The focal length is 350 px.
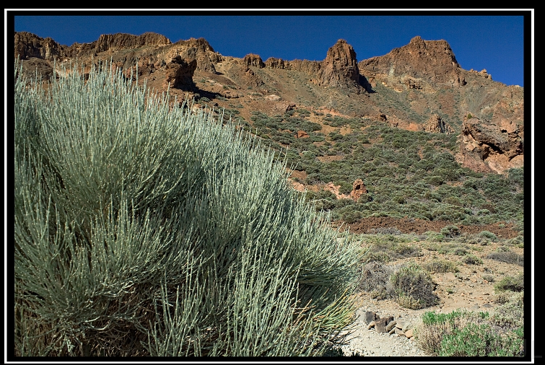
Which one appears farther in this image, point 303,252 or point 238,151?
point 238,151

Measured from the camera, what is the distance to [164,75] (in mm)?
30996

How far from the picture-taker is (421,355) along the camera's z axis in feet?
16.0

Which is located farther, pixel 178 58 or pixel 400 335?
pixel 178 58

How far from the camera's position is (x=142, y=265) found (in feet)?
6.35

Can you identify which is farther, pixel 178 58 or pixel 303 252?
pixel 178 58

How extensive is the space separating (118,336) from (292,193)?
91.9 inches

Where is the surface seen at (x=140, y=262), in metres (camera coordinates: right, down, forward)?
(-0.73, 0.44, 1.94)

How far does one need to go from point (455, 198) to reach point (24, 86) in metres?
19.1

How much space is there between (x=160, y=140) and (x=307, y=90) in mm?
59979

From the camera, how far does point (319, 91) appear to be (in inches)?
2379

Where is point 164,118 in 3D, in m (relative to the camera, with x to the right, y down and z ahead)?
(-0.75, -0.45, 2.46)

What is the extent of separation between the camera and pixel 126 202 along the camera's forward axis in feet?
6.45

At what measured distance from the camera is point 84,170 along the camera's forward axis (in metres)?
2.05

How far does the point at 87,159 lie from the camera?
6.76 feet

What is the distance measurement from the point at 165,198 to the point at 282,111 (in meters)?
32.5

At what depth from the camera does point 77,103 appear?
2298mm

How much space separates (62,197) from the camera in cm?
203

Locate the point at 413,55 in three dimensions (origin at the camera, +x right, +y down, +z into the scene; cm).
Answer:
(3078, -2773, 7739)

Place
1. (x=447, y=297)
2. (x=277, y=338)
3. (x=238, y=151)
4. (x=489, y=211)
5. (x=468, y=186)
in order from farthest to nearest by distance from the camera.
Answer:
(x=468, y=186) → (x=489, y=211) → (x=447, y=297) → (x=238, y=151) → (x=277, y=338)

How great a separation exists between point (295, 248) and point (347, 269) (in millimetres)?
806

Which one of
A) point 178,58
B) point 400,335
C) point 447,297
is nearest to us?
point 400,335

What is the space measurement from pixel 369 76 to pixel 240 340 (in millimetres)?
76059
